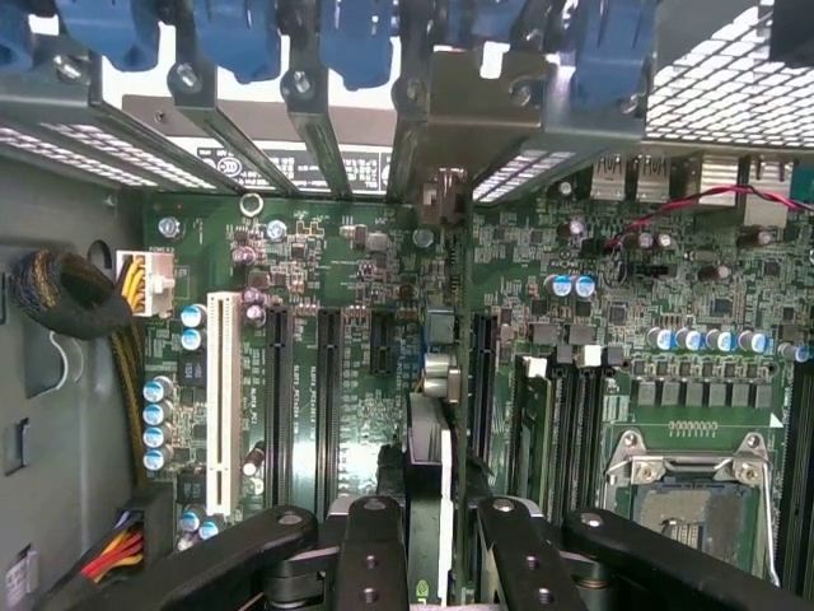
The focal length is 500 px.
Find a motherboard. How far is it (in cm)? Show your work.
Location: (628, 362)
Edge pixels: (148, 341), (790, 396)
Apparent size = sqrt((790 - 148)^2 + (396 - 341)^2) = 644 px
Actual size ≈ 27.5 cm
Depth = focal length * actual size / apparent size = 500 * 27.5 / 644 = 21.4 cm
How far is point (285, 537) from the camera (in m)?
0.090
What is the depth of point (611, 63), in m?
0.082
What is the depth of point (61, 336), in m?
0.155
